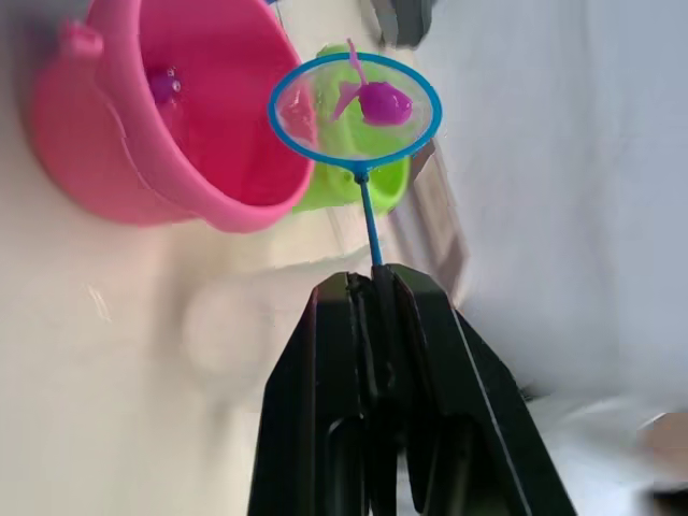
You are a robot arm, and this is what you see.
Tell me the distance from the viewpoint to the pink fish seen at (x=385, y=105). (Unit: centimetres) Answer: That's 18 cm.
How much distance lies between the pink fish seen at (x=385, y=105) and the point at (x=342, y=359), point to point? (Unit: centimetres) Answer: Roughly 15 cm.
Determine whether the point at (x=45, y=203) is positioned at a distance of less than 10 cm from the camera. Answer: no
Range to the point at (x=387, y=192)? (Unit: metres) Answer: 0.33 m, roughly.
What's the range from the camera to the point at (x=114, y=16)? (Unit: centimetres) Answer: I'd estimate 14 cm.
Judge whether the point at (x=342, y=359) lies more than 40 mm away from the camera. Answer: yes
